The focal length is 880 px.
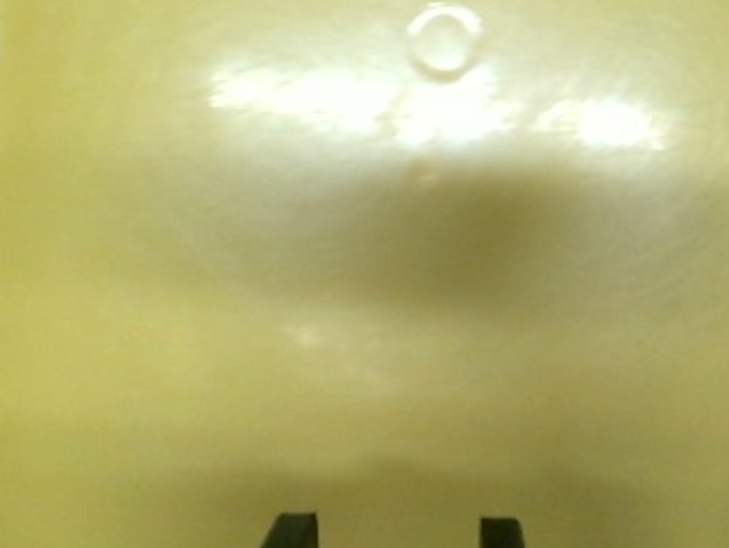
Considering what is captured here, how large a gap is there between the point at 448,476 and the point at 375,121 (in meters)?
0.082

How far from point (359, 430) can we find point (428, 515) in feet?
0.083

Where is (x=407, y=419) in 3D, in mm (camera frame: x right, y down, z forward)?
(10, 33, 203)

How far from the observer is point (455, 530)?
0.204 metres

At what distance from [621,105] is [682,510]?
3.68 inches

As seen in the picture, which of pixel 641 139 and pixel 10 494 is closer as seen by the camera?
pixel 641 139

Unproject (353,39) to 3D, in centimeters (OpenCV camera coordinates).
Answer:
(-0.2, -5.1, 19.3)

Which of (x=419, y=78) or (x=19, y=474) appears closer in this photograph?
(x=419, y=78)

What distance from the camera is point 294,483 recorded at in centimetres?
20.8

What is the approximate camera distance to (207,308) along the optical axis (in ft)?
0.674

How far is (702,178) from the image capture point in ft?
0.613

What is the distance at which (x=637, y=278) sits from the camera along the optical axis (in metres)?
0.192

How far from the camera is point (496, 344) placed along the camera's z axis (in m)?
0.198

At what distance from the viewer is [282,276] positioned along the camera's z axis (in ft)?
0.664

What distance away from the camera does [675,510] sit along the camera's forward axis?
0.646 feet

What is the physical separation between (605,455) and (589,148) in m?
0.070

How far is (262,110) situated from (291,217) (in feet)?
0.081

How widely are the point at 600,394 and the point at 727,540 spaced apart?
4.6cm

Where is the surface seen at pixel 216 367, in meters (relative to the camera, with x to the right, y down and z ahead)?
(-0.033, 0.021, 0.207)

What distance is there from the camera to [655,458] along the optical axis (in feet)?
0.643
